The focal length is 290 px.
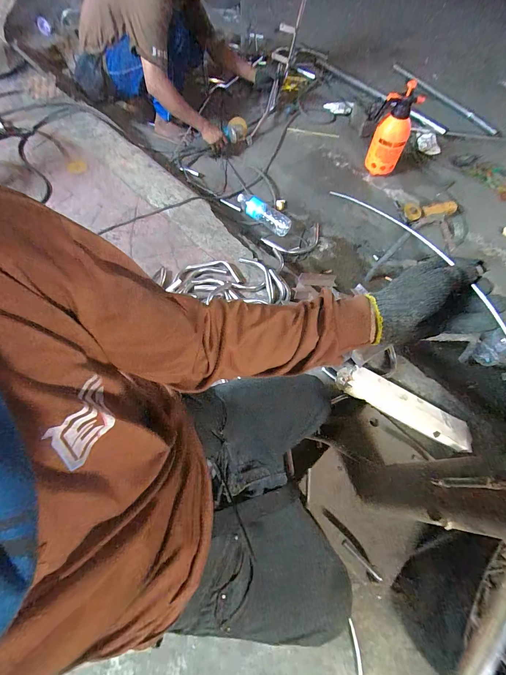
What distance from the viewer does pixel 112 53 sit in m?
1.195

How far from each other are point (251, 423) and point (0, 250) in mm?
441

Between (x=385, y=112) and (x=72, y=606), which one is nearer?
(x=72, y=606)

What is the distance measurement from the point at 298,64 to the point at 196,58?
67.3cm

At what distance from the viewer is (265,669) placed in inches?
21.35

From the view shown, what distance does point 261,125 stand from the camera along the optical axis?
1.523 metres

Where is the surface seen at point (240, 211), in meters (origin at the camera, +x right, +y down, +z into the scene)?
(-0.054, -0.557, 1.289)

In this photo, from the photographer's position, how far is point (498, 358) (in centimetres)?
95.0

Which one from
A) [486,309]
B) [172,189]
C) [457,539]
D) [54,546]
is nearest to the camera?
[54,546]

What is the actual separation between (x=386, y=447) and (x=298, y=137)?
4.633ft

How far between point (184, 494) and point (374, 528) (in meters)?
0.463

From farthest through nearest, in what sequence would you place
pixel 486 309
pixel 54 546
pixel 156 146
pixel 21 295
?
pixel 156 146, pixel 486 309, pixel 54 546, pixel 21 295

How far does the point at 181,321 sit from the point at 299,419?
1.232 ft

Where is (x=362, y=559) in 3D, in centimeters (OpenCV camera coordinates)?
(20.8, 42.3, 55.7)

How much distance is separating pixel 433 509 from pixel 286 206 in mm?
1238

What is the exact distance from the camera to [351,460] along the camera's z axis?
0.611 metres

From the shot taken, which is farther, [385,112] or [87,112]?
[87,112]

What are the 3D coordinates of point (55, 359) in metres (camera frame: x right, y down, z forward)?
(-0.128, 0.015, 0.190)

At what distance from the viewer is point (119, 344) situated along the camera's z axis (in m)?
0.250

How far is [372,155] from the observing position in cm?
127.6

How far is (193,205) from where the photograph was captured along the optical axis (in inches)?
44.04

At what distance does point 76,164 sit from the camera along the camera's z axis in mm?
1099

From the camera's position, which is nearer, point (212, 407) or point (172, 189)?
point (212, 407)
